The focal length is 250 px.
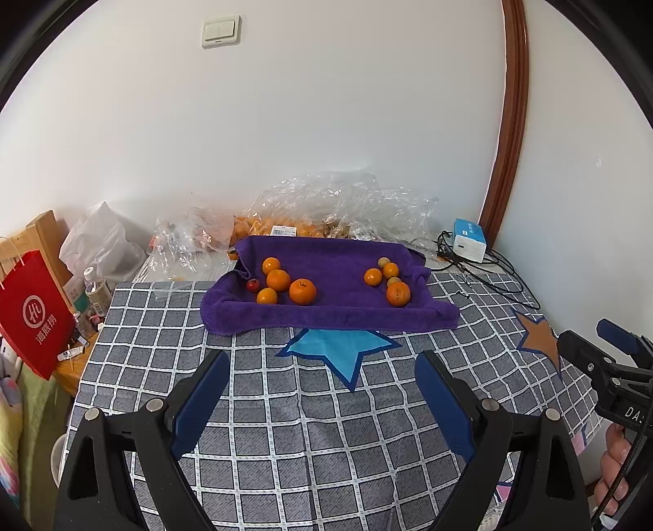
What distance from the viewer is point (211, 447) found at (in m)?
0.208

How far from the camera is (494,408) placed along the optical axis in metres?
0.063

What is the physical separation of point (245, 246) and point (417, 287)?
0.327m

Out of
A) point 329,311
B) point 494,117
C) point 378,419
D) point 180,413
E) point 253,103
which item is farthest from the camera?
point 494,117

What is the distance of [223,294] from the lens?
0.343 metres

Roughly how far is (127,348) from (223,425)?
199 mm

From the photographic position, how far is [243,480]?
18.7 centimetres

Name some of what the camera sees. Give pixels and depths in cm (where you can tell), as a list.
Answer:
- grey checked cloth (285, 408): 25.9 cm
- purple towel (339, 306)
- blue-white box (469, 239): 54.6 cm
- red paper bag (34, 314)

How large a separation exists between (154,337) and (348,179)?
532 millimetres

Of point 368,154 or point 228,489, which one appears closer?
point 228,489

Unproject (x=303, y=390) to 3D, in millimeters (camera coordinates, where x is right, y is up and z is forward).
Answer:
(-22, -128, 281)

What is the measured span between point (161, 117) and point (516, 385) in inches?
35.29

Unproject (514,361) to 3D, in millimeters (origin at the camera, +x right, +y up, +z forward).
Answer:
(305, -124, 299)

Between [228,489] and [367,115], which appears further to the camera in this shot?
[367,115]

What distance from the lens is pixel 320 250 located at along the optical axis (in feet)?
1.669

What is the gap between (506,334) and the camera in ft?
1.186

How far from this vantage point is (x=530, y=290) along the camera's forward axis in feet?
1.741

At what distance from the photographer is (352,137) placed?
52.8 cm
